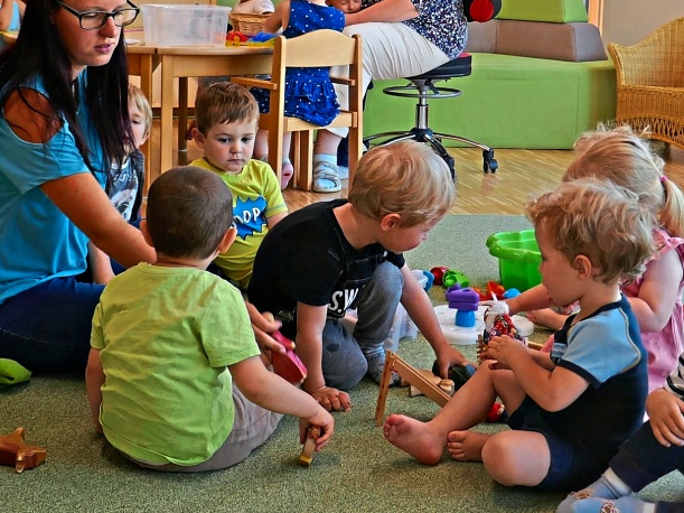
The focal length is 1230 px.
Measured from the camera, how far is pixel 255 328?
220 centimetres

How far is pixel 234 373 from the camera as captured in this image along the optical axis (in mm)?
1985

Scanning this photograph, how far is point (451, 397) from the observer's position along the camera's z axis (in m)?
2.21

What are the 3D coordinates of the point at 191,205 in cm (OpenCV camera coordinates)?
(-24, -8, 197)

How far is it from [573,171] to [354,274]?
47cm

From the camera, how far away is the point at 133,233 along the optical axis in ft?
7.54

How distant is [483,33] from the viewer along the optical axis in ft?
22.7

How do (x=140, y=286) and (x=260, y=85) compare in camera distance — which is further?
(x=260, y=85)

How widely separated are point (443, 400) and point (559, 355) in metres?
0.33

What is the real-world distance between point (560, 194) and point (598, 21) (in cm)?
700

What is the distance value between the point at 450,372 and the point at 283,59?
2.08m

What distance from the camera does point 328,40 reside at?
173 inches

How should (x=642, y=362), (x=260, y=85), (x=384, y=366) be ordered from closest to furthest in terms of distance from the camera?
(x=642, y=362) → (x=384, y=366) → (x=260, y=85)

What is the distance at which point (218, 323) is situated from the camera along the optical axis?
1947 millimetres

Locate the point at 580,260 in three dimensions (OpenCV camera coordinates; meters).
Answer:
(0.36, 0.01, 1.87)

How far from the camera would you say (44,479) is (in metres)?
2.08

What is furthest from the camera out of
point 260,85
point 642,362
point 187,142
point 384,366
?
point 187,142

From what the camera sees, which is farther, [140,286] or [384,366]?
[384,366]

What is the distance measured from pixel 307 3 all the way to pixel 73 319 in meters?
2.41

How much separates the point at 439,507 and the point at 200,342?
46cm

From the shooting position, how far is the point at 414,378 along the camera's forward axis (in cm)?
234

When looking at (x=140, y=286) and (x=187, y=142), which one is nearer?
(x=140, y=286)

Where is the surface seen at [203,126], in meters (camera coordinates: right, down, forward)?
(-0.33, -0.31, 2.99)
